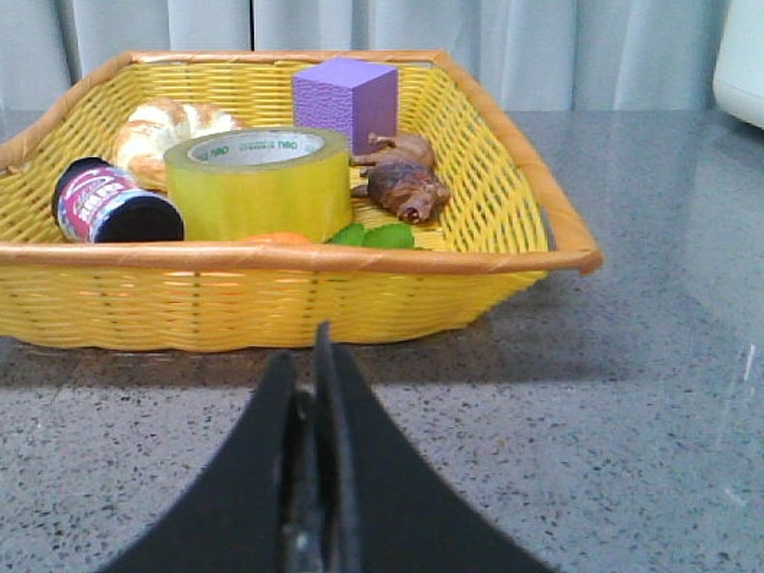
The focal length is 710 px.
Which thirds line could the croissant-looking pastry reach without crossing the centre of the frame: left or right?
left
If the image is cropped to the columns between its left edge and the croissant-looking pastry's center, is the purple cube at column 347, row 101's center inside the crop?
no
